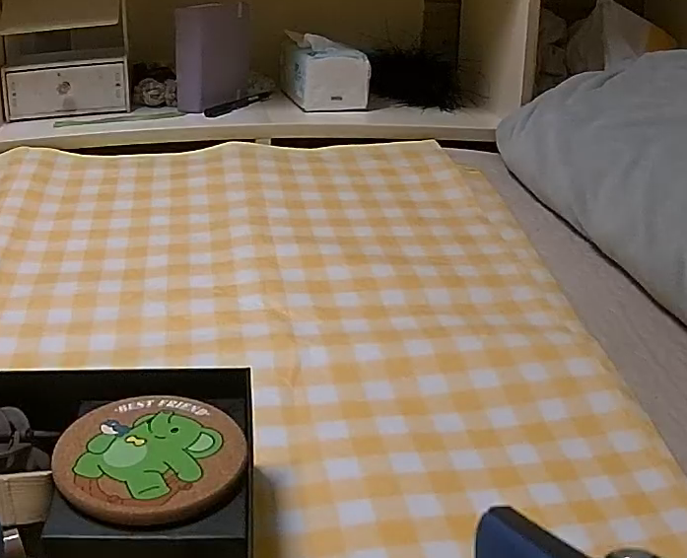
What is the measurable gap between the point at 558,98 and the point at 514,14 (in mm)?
157

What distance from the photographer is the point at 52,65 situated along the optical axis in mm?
889

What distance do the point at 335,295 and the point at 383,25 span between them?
0.649 m

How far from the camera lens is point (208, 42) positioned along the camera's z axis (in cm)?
90.6

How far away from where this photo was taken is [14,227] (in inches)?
26.27

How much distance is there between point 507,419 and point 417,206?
33.3 centimetres

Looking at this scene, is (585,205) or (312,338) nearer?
(312,338)

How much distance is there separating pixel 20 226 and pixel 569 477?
55.0cm

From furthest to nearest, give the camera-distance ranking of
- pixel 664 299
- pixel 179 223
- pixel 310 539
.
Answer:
1. pixel 179 223
2. pixel 664 299
3. pixel 310 539

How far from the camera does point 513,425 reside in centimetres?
47.5

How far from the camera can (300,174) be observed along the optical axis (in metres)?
0.811

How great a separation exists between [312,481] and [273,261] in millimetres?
269

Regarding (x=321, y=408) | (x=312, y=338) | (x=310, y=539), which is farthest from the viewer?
(x=312, y=338)

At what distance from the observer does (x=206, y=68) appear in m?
0.914

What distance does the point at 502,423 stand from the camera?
18.79 inches

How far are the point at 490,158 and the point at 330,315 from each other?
16.81 inches

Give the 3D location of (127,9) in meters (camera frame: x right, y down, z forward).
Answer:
(-0.302, -0.396, 0.979)

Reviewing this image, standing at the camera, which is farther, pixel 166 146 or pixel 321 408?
pixel 166 146

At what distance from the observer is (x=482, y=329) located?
1.875 feet

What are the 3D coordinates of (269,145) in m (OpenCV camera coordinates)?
(-0.089, -0.165, 0.889)

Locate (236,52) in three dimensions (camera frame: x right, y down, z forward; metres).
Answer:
(-0.138, -0.306, 0.948)

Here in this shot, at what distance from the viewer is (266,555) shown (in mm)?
359
